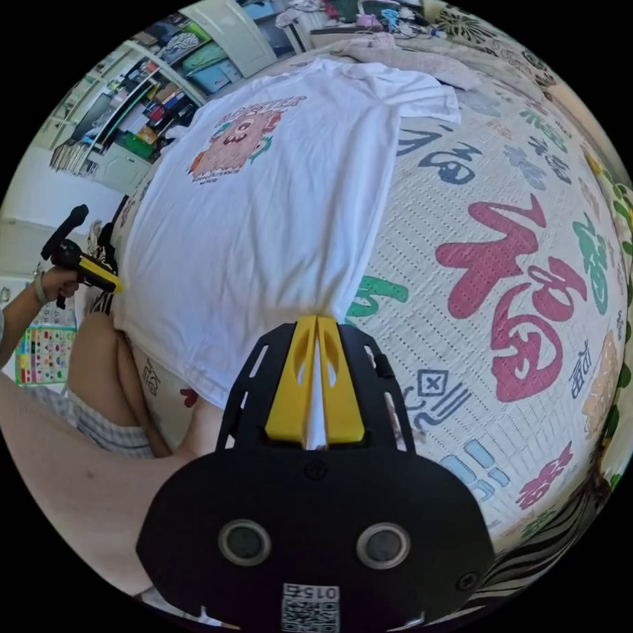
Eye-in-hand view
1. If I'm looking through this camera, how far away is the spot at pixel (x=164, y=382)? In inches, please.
9.5
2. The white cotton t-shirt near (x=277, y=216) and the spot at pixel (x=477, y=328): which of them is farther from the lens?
white cotton t-shirt near (x=277, y=216)
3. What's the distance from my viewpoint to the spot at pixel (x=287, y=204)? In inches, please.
6.7
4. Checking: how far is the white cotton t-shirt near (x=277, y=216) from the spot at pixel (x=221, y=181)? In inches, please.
5.1
